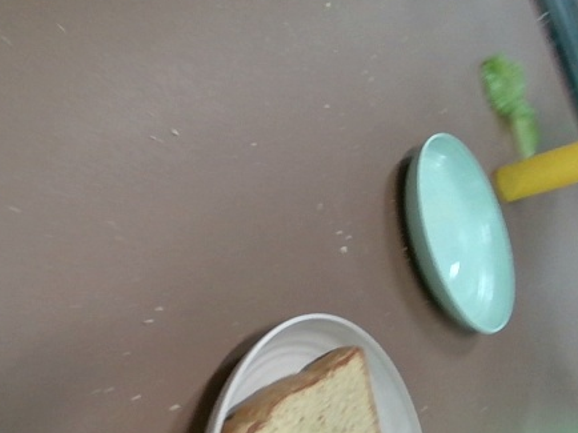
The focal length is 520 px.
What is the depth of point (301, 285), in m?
0.359
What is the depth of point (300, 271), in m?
0.361
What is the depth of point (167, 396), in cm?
26.6
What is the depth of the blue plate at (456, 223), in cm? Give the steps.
True size ≈ 19.7 cm
Opposite edges: (431, 138), (486, 331)
Apparent size = √((486 - 431)² + (331 - 138)²) = 201 px
Distance from the camera = focal length × true size / apparent size = 520 × 19.7 / 201 = 51.0 cm
